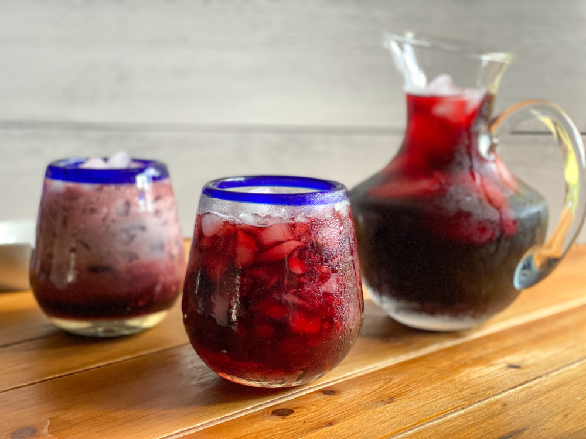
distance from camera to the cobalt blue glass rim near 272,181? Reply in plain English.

Looking through the camera, the cobalt blue glass rim near 272,181 is about 524 millimeters away.

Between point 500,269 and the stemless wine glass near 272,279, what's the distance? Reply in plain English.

A string stretched from point 500,269 to the stemless wine glass near 272,279 would measure 169 millimeters.

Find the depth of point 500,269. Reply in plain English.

Relative to the camera, point 500,269 sits at a depth of 566 millimeters.

